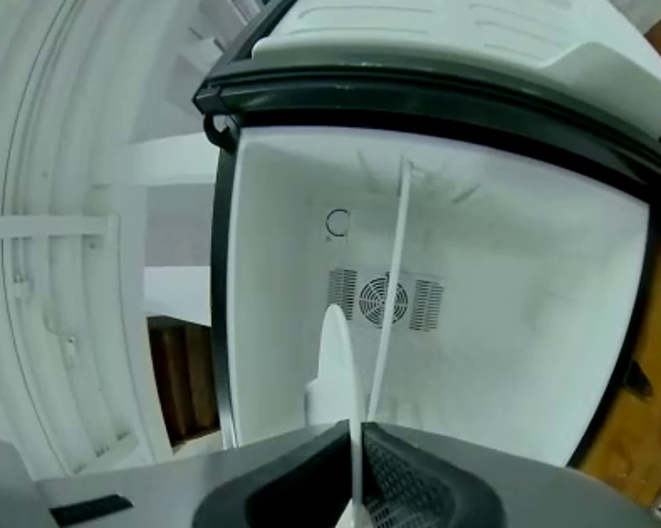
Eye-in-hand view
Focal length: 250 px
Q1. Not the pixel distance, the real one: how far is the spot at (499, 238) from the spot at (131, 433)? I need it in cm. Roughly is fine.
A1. ~328 cm

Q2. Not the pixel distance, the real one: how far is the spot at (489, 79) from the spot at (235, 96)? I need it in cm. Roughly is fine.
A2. ~26 cm

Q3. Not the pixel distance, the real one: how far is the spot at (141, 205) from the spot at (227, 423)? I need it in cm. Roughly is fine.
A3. ~236 cm

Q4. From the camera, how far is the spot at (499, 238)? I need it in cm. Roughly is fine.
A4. Around 45 cm.

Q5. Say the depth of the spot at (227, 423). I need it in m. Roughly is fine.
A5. It's 0.36 m away.

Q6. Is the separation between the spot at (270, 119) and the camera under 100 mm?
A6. no

